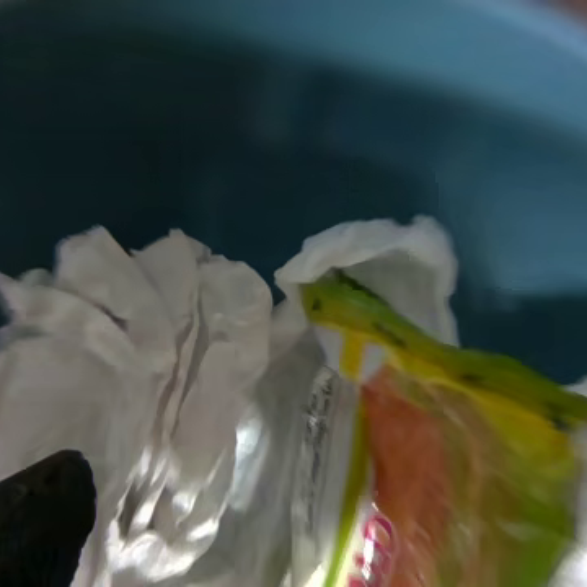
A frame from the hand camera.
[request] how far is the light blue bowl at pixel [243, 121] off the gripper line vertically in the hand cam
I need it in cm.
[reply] up by 5.5
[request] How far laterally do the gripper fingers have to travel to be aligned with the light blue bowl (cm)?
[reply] left by 2.2
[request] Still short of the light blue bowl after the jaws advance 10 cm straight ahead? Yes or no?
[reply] No.
